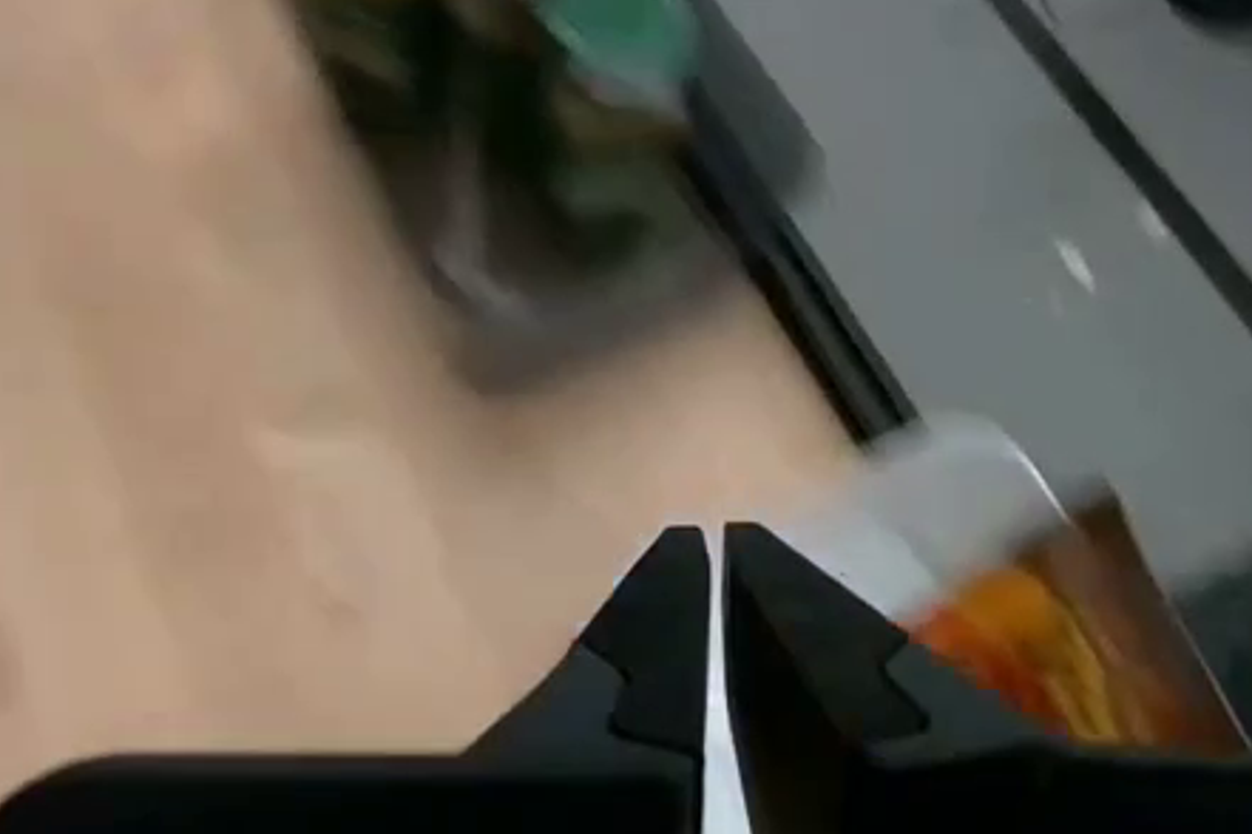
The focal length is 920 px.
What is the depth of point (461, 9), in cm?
31.3
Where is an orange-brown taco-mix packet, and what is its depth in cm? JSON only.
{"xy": [1063, 634], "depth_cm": 24.5}
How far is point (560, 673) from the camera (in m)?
0.070
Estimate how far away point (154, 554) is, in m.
0.313
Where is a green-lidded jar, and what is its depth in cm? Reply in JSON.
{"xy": [364, 26], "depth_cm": 33.0}
